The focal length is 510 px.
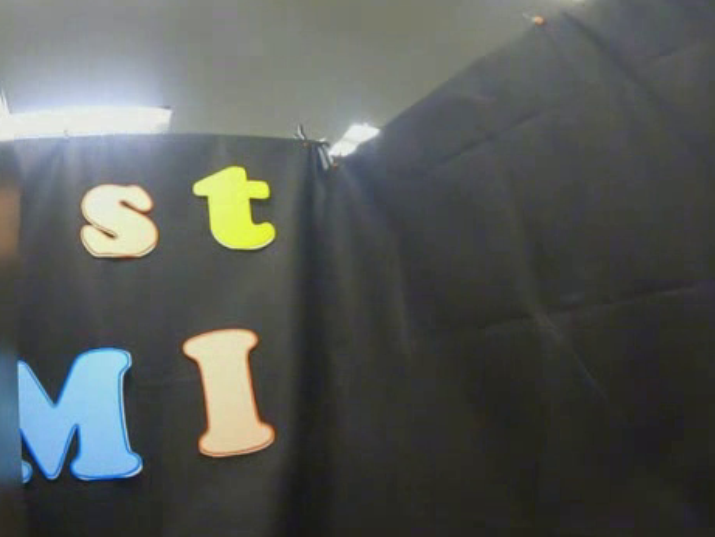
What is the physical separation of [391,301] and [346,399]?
0.769 ft

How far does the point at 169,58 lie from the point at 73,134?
1196 millimetres

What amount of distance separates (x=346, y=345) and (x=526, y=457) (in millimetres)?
450

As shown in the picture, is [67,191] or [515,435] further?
[67,191]

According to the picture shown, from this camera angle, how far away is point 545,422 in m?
0.702

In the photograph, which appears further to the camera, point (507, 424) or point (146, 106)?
point (146, 106)

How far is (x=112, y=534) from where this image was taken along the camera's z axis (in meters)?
0.713

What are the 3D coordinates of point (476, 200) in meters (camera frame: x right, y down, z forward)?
(0.224, -0.142, 0.891)

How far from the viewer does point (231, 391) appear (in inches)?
36.55

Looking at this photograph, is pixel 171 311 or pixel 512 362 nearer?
pixel 512 362

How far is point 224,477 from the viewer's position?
85.1cm

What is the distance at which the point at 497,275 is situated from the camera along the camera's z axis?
2.736ft

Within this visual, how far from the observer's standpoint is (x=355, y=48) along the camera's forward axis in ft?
7.050

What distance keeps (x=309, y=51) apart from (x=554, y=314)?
1879 millimetres

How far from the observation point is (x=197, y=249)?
1.042 m

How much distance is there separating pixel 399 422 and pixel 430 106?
2.328ft

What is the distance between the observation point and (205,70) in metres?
2.140

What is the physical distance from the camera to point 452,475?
77.2 centimetres

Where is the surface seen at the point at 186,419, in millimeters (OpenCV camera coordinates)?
(-319, 328, 867)

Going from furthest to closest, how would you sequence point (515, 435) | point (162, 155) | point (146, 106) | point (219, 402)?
point (146, 106) > point (162, 155) > point (219, 402) > point (515, 435)

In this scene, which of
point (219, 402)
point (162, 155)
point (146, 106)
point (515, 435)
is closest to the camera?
point (515, 435)

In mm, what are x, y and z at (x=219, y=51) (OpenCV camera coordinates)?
(-495, -1135, 2040)

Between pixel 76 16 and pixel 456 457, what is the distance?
2.168 m
